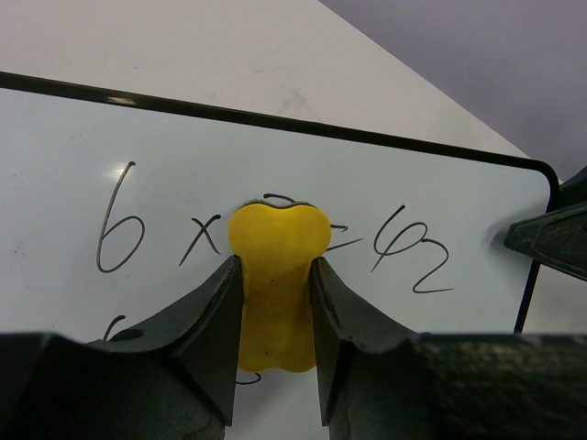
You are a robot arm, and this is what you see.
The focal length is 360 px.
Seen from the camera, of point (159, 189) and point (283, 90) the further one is point (283, 90).
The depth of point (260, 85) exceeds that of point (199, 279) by 23 cm.
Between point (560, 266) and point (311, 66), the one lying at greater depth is point (311, 66).
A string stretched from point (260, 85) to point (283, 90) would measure 3 cm.
